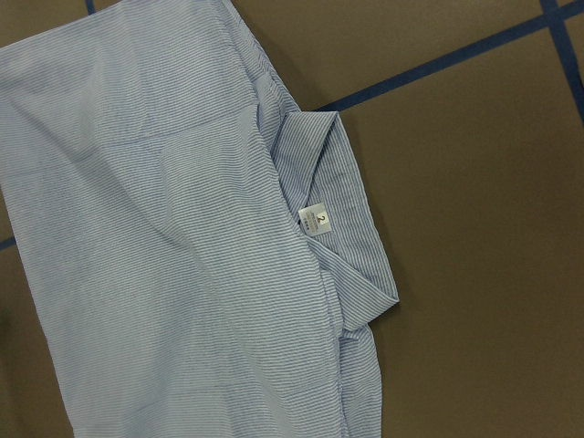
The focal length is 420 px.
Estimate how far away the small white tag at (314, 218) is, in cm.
37.5
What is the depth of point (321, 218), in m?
0.365
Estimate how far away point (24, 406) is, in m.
0.505
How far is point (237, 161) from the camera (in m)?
0.369
